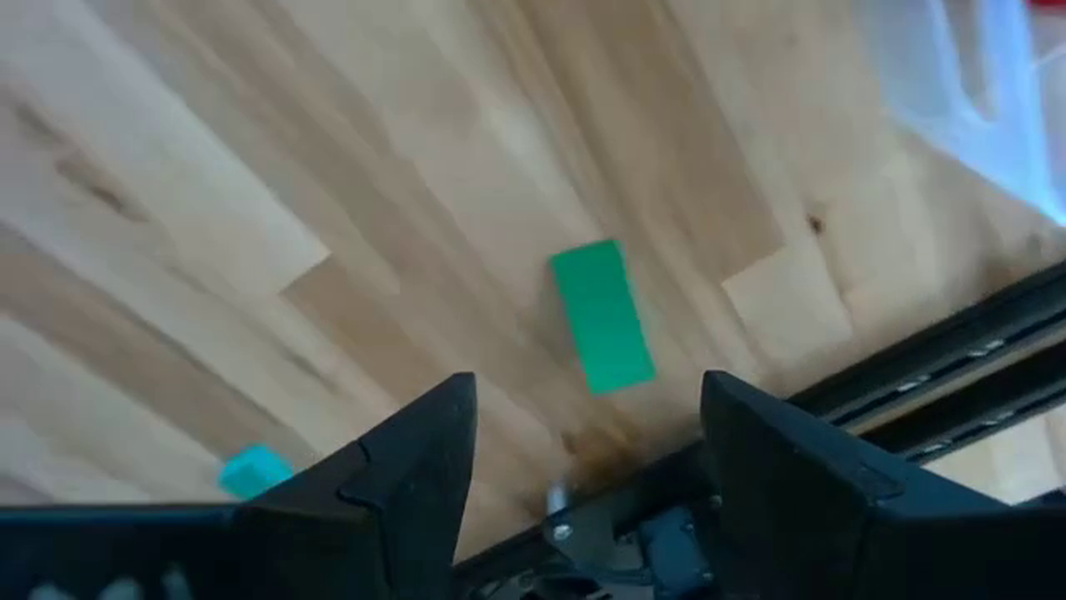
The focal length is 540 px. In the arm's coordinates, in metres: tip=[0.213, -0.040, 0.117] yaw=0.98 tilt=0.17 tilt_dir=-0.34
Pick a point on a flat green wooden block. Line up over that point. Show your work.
Flat green wooden block: at (602, 314)
Where the gripper would land: (556, 187)
Error right in the picture ≈ 0.023 m
Error up in the picture ≈ -0.062 m
Picture right, in the arm's axes = (cos(yaw), sin(yaw)) = (cos(0.98), sin(0.98)) = (0.557, 0.830)
Picture up, in the arm's axes = (-sin(yaw), cos(yaw)) = (-0.830, 0.557)
Move = error right * picture right + error up * picture up = 0.023 * (0.557, 0.830) + (-0.062) * (-0.830, 0.557) = (0.064, -0.015) m
Target = tip + move = (0.213, -0.040) + (0.064, -0.015) = (0.277, -0.055) m
Length of the move = sqrt(0.064^2 + (-0.015)^2) = 0.066 m
Lined up before moving (within 0.02 m)? 0.066 >= 0.02, so no
